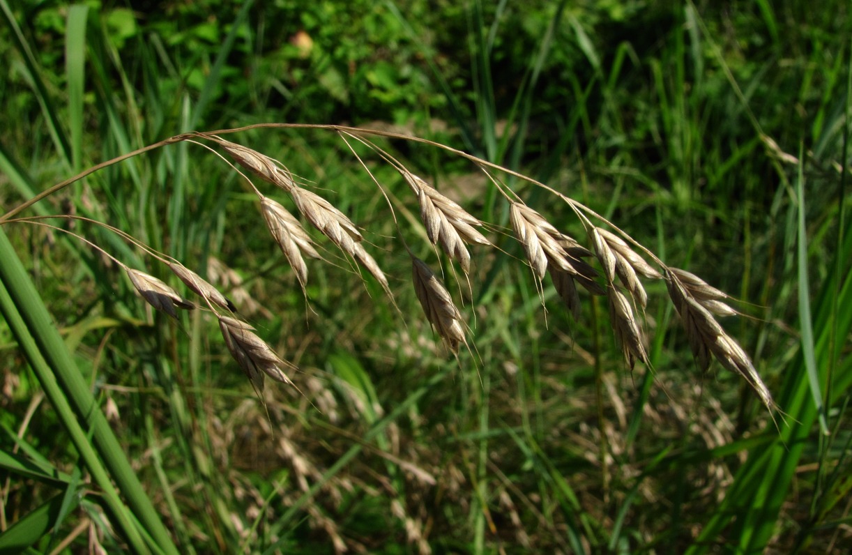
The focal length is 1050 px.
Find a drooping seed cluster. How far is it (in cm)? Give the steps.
Location: (455, 238)
Edges: (127, 274), (726, 299)
Size in the image = √((726 - 127)² + (299 - 274)²) = 600 px
Real size ≈ 8.4 cm
Depth = focal length × real size / size in the image = 1050 × 8.4 / 600 = 14.7 cm
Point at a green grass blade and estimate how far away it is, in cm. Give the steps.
Location: (806, 306)
Edges: (801, 165), (826, 434)
Size in the image = √((826 - 801)² + (434 - 165)²) = 270 px
Real size ≈ 4.9 cm
Depth = focal length × real size / size in the image = 1050 × 4.9 / 270 = 19.1 cm
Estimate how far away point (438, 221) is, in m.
0.15
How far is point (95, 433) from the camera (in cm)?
16.3
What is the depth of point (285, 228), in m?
0.15
